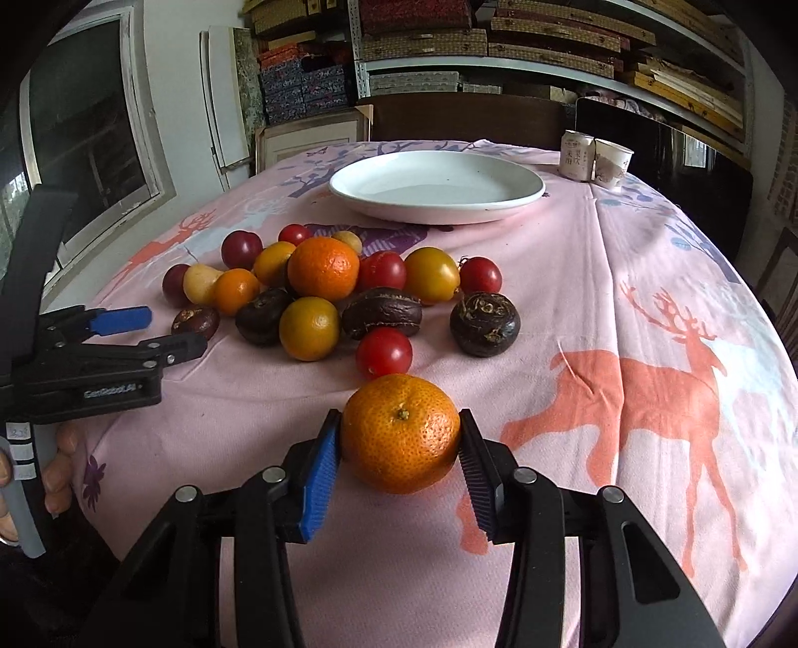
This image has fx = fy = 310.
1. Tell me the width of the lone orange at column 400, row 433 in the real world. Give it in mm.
41
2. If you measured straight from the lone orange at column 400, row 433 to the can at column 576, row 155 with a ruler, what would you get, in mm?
546
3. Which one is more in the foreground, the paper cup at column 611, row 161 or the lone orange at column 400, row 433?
lone orange
